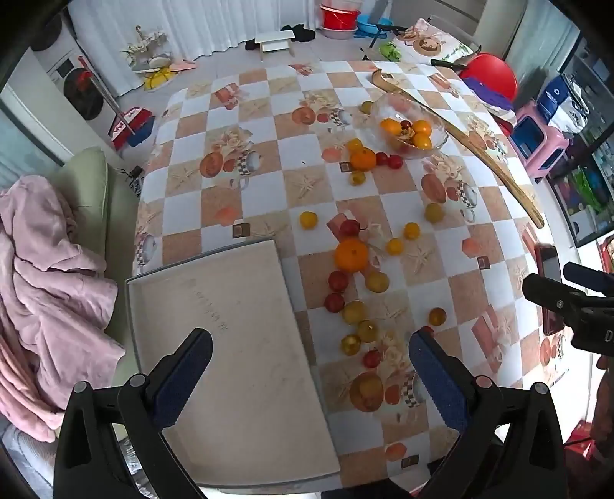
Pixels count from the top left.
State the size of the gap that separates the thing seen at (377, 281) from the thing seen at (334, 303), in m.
0.031 metres.
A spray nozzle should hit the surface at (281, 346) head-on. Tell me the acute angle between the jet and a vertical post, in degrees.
2 degrees.
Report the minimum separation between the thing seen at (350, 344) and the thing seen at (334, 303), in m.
0.029 metres.
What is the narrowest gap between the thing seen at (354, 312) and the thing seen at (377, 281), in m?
0.019 metres.
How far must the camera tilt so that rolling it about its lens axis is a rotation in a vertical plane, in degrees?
72 degrees.
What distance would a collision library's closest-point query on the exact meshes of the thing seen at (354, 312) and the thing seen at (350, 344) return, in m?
0.013 metres.
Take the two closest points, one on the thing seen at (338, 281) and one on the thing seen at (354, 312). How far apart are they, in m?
0.016 metres.
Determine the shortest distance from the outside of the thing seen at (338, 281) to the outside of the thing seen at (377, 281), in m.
0.020 metres.
